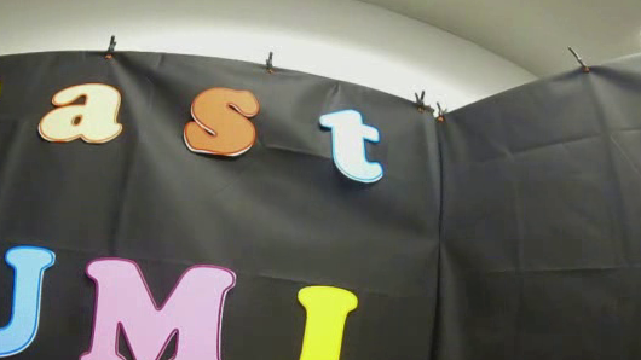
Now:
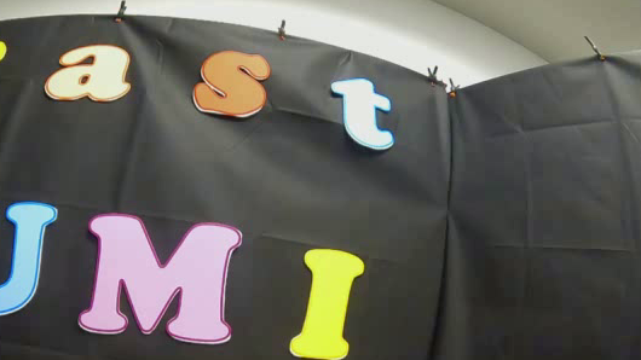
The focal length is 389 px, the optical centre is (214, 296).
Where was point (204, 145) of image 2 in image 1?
[197, 185]
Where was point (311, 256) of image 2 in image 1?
[305, 294]
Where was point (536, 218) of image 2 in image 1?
[526, 241]
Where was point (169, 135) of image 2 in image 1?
[162, 177]
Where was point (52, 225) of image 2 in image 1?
[50, 269]
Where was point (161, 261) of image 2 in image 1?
[157, 304]
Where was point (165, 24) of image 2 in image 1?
[154, 60]
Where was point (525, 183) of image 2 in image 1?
[514, 206]
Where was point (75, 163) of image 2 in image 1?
[71, 206]
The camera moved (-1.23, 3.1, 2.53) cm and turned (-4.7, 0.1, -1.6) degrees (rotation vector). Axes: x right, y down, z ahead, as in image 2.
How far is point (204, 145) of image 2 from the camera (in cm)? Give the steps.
Same point in image 1: (197, 185)
Lens distortion: too large to triangulate
Estimated depth: about 97.4 cm
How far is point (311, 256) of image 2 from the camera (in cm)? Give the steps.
Same point in image 1: (305, 294)
Lens distortion: too large to triangulate
Estimated depth: about 97.8 cm
